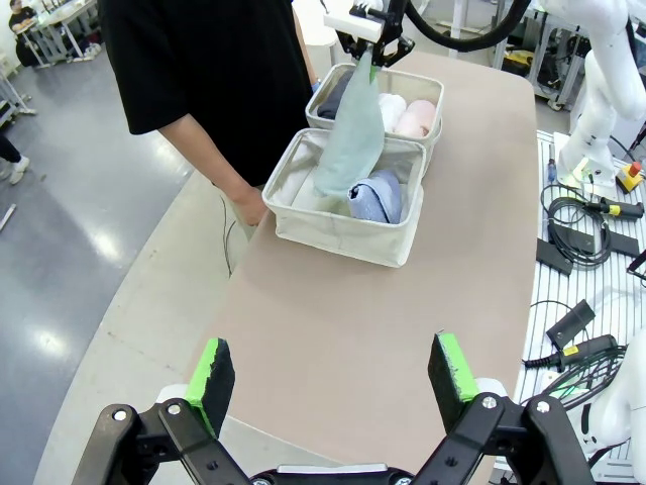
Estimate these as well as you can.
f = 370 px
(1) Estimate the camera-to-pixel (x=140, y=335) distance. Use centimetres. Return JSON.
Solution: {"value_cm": 161}
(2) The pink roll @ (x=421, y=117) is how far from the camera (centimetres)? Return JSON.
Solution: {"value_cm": 80}
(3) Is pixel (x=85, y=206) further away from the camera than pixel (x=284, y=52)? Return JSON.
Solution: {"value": true}
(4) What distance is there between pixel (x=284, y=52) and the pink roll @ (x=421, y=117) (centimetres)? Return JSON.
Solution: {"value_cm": 35}
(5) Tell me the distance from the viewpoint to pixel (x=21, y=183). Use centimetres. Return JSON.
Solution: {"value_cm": 236}
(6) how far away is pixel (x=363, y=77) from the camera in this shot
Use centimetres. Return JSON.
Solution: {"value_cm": 54}
